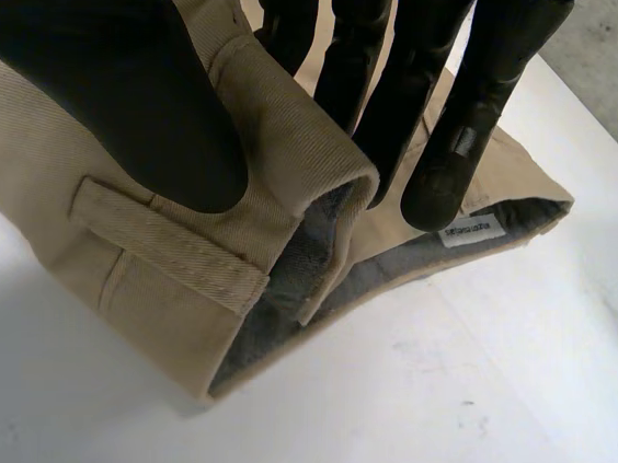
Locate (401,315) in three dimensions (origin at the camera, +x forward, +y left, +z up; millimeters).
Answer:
(212, -45, -41)

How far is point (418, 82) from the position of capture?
12.7 cm

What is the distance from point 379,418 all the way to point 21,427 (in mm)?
125

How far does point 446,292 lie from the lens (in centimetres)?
23.8

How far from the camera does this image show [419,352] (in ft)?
0.68

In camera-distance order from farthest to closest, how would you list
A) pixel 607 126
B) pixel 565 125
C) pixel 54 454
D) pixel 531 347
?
pixel 607 126 > pixel 565 125 > pixel 531 347 > pixel 54 454

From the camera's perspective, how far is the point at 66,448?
11.9 centimetres

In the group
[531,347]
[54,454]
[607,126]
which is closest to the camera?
[54,454]

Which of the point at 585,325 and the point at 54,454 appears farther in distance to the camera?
the point at 585,325

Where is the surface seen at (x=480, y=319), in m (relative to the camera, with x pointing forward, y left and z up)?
(0.242, -0.095, -0.048)

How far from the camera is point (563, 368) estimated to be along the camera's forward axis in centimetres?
26.0

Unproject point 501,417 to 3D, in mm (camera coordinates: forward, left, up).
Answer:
(213, -93, -91)

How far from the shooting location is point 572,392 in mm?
254

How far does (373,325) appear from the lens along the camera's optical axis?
0.656 feet

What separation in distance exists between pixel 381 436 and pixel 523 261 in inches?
7.07

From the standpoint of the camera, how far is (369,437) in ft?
0.56

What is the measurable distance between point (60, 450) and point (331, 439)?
3.54 inches

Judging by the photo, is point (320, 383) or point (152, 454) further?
point (320, 383)

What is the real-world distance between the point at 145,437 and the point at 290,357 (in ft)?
0.20

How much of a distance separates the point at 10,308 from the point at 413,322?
0.547 ft

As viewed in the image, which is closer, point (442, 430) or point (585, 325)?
point (442, 430)

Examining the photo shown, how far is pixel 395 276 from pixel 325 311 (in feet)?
0.17

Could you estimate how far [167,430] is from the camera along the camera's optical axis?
135 mm
